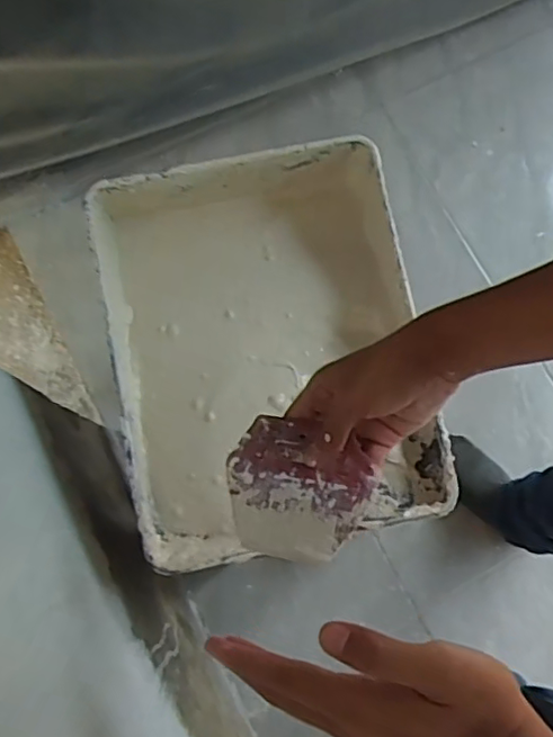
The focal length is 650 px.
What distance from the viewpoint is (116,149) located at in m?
0.985

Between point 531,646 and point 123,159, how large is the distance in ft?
3.274

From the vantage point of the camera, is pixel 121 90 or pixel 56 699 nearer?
pixel 56 699

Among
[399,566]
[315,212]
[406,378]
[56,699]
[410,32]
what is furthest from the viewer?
[410,32]

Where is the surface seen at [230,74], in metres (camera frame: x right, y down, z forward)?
(-0.066, -0.422, 0.944)

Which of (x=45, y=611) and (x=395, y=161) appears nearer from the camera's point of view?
(x=45, y=611)

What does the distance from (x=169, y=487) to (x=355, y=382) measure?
0.785 feet

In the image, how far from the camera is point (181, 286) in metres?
0.632

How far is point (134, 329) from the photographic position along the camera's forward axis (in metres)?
0.616

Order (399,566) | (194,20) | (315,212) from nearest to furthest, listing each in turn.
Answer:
(315,212), (194,20), (399,566)

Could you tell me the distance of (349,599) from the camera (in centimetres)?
101.6

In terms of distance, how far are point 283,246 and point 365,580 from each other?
60.5 cm

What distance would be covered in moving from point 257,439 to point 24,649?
0.193 m

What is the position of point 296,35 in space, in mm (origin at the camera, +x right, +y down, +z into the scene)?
(29, -478, 943)

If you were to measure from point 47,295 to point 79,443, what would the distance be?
1.396 ft

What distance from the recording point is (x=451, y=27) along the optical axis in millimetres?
1161

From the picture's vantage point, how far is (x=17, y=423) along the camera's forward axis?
0.561 meters

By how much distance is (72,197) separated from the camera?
1.118m

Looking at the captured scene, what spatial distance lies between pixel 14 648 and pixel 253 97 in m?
0.927

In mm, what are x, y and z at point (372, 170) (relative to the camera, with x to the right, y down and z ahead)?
(90, -185, 613)

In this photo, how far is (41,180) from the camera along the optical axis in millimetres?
949

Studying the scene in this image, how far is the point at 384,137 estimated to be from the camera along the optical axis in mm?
1146
